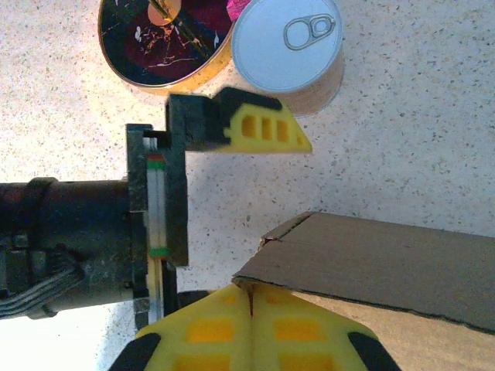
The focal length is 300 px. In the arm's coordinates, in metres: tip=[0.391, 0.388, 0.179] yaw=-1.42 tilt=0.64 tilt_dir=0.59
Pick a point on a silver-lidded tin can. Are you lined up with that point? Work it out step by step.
Silver-lidded tin can: pixel (288, 46)
Where the gripper would land if lowered straight down: (312, 251)
Offset right in the image ≈ -0.004 m
Offset up in the image ≈ 0.138 m
Image right, in the arm's axes = (cos(yaw), sin(yaw)) = (cos(-1.42), sin(-1.42)) = (0.150, -0.989)
Image up, in the arm's axes = (-sin(yaw), cos(yaw)) = (0.989, 0.150)
Move = offset right × image right + offset up × image up = -0.004 × (0.150, -0.989) + 0.138 × (0.989, 0.150) = (0.136, 0.025) m
Goal = tip + move = (0.391, 0.388) + (0.136, 0.025) = (0.527, 0.413) m
Length of the move = √(0.136² + 0.025²) = 0.138 m
Lined up (within 0.02 m)? 0.138 ≥ 0.02, so no
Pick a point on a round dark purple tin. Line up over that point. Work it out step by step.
Round dark purple tin: pixel (166, 35)
Where the gripper would land if lowered straight down: (312, 251)
Offset right in the image ≈ -0.122 m
Offset up in the image ≈ 0.196 m
Image right, in the arm's axes = (cos(yaw), sin(yaw)) = (cos(-1.42), sin(-1.42)) = (0.150, -0.989)
Image up, in the arm's axes = (-sin(yaw), cos(yaw)) = (0.989, 0.150)
Move = offset right × image right + offset up × image up = -0.122 × (0.150, -0.989) + 0.196 × (0.989, 0.150) = (0.176, 0.150) m
Goal = tip + move = (0.391, 0.388) + (0.176, 0.150) = (0.567, 0.538) m
Length of the move = √(0.176² + 0.150²) = 0.231 m
Lined up already (within 0.02 m)? 0.231 ≥ 0.02, so no
